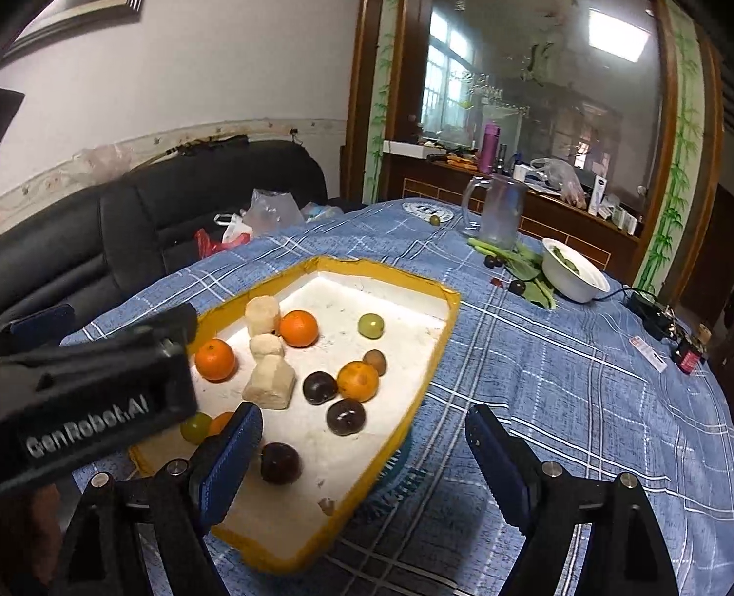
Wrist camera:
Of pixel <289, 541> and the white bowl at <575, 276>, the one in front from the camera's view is pixel <289, 541>.
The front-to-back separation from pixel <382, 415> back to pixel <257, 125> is 99.9 centimetres.
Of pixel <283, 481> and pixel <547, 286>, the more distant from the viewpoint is pixel <547, 286>.
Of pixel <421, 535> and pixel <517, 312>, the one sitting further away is pixel <517, 312>.
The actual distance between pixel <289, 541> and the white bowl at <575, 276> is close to 47.9 centimetres.
